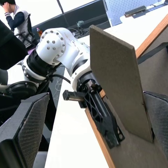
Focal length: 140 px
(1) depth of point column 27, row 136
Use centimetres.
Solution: About 6.5 cm
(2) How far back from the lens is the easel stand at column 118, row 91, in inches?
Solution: About 5.0 in
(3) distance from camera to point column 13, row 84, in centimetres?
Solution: About 29.3 cm
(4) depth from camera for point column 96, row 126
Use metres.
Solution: About 0.186 m
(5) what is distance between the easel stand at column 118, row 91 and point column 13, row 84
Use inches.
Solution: About 9.8 in
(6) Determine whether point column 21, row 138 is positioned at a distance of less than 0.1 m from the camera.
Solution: Yes
